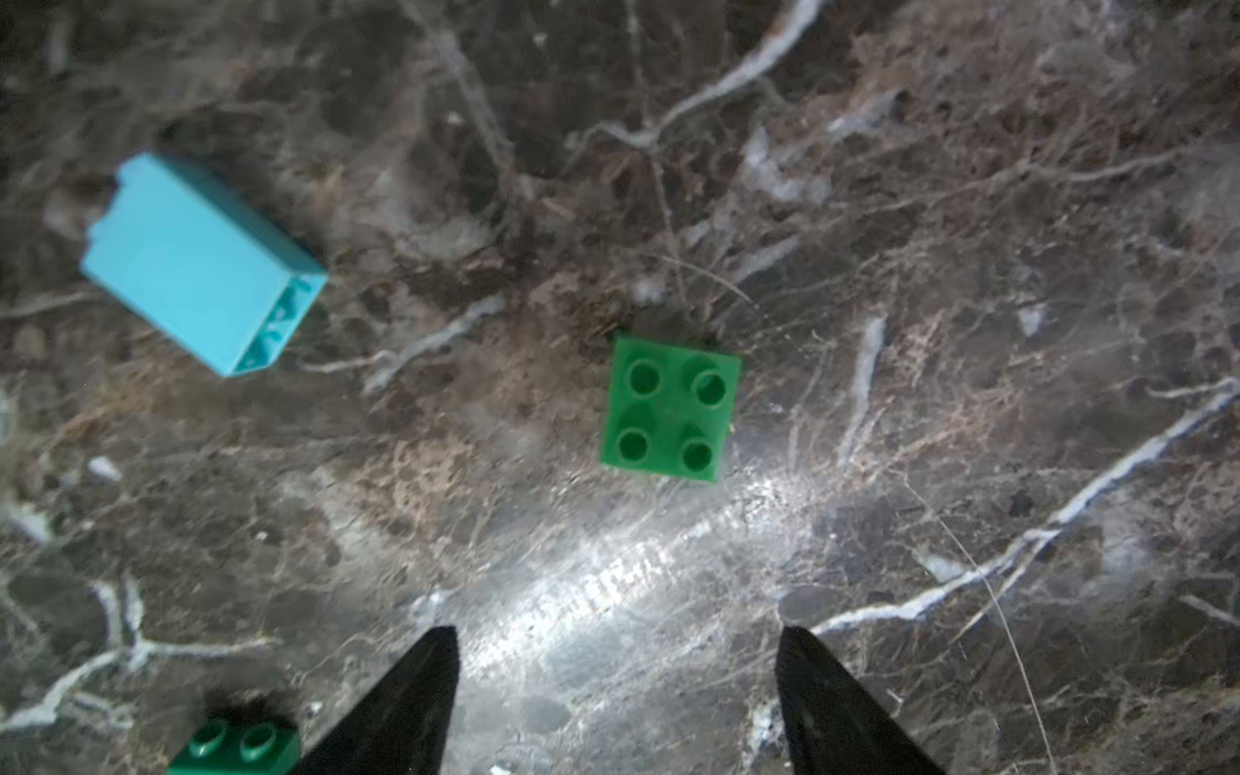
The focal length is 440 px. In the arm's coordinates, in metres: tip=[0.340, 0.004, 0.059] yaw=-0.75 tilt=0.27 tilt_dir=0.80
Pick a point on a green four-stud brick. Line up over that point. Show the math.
Green four-stud brick: at (670, 410)
Spot straight below the gripper: (615, 537)
Error right in the image ≈ 0.014 m
Error up in the image ≈ 0.043 m
Image right, in the arm's axes = (cos(yaw), sin(yaw)) = (cos(-0.75), sin(-0.75)) = (0.732, -0.682)
Image up, in the arm's axes = (-sin(yaw), cos(yaw)) = (0.682, 0.732)
Move = error right * image right + error up * image up = 0.014 * (0.732, -0.682) + 0.043 * (0.682, 0.732) = (0.040, 0.022) m
Target = tip + move = (0.340, 0.004) + (0.040, 0.022) = (0.380, 0.026) m
Distance to move = sqrt(0.040^2 + 0.022^2) = 0.046 m
Lined up before moving (within 0.02 m)? 0.046 >= 0.02, so no
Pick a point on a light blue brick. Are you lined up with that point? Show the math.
Light blue brick: at (203, 263)
Spot straight below the gripper: (615, 537)
Error right in the image ≈ -0.098 m
Error up in the image ≈ 0.077 m
Image right, in the arm's axes = (cos(yaw), sin(yaw)) = (cos(-0.75), sin(-0.75)) = (0.732, -0.682)
Image up, in the arm's axes = (-sin(yaw), cos(yaw)) = (0.682, 0.732)
Move = error right * image right + error up * image up = -0.098 * (0.732, -0.682) + 0.077 * (0.682, 0.732) = (-0.019, 0.123) m
Target = tip + move = (0.340, 0.004) + (-0.019, 0.123) = (0.321, 0.127) m
Distance to move = sqrt((-0.019)^2 + 0.123^2) = 0.124 m
Lined up (within 0.02 m)? 0.124 >= 0.02, so no
